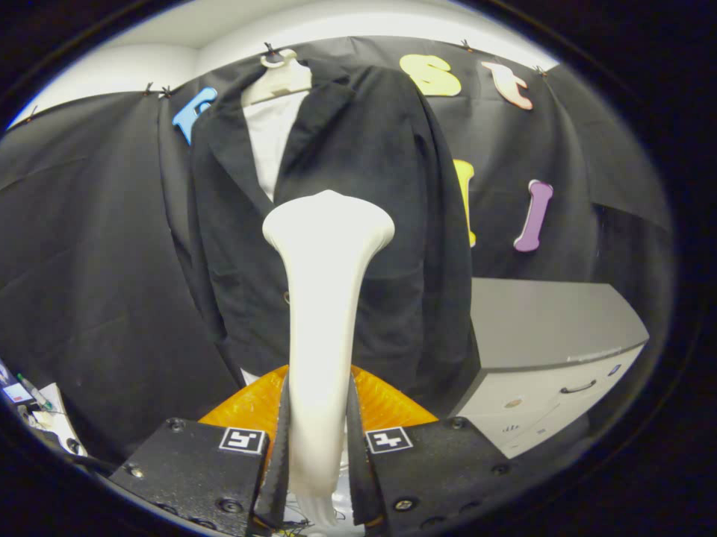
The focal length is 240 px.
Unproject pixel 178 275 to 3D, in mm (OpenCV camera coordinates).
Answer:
(-732, 32, 789)

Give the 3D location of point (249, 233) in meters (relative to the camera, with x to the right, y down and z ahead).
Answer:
(-0.150, -0.058, 0.306)

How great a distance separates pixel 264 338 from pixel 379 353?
189mm

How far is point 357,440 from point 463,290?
27.4 centimetres

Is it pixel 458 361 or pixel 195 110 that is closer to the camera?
pixel 458 361

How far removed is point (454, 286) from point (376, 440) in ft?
0.897

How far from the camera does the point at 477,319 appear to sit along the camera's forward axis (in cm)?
35.9

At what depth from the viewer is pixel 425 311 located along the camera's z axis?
327 mm

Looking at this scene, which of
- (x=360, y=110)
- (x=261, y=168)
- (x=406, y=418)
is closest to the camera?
(x=406, y=418)

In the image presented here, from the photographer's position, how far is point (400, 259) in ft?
0.963

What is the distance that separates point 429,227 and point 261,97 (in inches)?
13.18

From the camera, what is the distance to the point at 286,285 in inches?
12.48

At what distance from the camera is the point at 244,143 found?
0.883 ft

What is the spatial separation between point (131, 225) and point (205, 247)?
62.4 centimetres

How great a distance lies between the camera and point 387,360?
33.2 cm

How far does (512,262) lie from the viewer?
0.718 m

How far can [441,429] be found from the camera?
0.210 ft

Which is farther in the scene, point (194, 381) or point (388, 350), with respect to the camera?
point (194, 381)

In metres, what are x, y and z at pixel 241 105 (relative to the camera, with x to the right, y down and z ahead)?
(-0.167, -0.297, 0.254)

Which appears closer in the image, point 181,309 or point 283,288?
point 283,288

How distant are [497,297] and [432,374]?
0.675ft

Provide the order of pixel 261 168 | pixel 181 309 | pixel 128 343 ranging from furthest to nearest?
pixel 181 309
pixel 128 343
pixel 261 168

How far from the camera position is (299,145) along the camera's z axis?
0.254 meters
